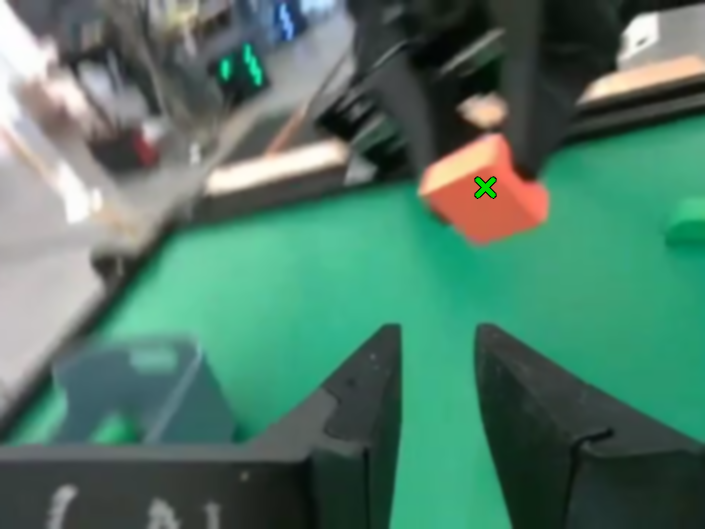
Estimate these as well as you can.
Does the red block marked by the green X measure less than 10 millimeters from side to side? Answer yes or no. No.
